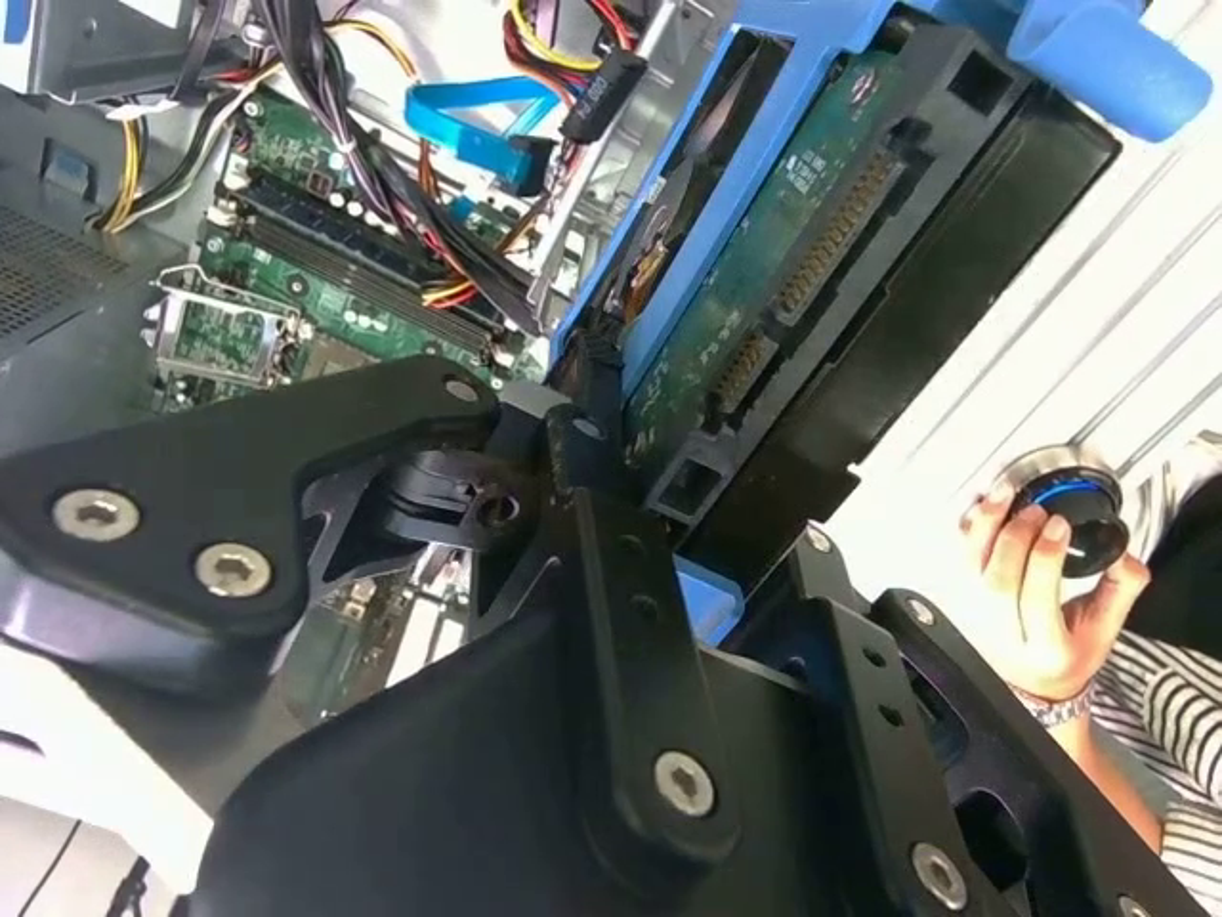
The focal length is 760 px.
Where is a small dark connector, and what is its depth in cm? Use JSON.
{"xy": [621, 71], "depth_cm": 17.1}
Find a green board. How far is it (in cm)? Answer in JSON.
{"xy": [663, 411], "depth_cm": 12.1}
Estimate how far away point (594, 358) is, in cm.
15.1
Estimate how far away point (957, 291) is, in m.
0.095
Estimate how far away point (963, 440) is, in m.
0.453
